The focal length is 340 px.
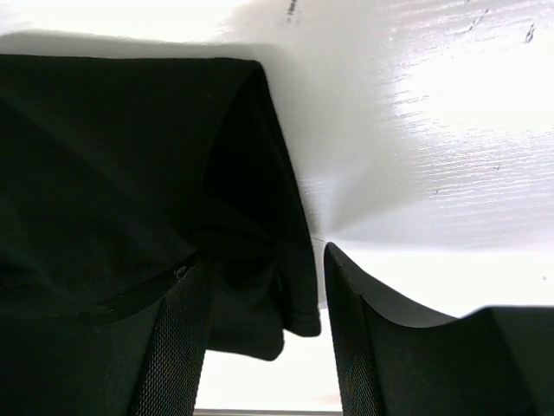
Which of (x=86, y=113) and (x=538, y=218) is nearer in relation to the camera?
(x=86, y=113)

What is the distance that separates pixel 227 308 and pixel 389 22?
0.14m

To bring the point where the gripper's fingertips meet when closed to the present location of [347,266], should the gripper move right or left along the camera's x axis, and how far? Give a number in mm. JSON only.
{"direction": "right", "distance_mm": 27}

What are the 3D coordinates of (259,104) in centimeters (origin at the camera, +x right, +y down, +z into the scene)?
(-0.8, -3.3, 11.2)

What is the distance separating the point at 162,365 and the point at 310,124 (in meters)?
0.09

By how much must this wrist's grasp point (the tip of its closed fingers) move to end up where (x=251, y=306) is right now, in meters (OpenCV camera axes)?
(-0.011, 0.030, 0.018)

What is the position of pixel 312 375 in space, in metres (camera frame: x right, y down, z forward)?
(0.022, 0.136, 0.269)

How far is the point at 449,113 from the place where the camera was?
0.11 m

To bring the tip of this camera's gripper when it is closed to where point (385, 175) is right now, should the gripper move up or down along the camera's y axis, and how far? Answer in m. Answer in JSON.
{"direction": "up", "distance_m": 0.031}

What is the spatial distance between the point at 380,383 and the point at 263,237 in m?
0.09

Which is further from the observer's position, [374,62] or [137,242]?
[137,242]

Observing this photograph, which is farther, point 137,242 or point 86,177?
point 137,242

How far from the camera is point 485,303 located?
183mm

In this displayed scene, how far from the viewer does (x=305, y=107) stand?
116 millimetres

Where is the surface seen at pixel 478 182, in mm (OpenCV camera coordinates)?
(75, -9, 130)

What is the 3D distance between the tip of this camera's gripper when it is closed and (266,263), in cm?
0.9

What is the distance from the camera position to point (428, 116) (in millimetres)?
114

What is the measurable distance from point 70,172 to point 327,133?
0.333ft

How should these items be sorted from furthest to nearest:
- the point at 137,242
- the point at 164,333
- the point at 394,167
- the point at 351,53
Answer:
the point at 137,242, the point at 394,167, the point at 351,53, the point at 164,333

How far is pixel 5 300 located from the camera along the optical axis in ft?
0.59

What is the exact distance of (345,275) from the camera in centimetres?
10.4

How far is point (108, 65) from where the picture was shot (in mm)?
103

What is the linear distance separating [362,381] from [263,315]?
102 millimetres

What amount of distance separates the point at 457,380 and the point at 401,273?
0.14 m

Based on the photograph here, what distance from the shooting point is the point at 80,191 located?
0.14 meters

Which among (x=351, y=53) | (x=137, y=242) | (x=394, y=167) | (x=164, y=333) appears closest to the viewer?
(x=164, y=333)

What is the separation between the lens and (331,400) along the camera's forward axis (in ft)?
1.00
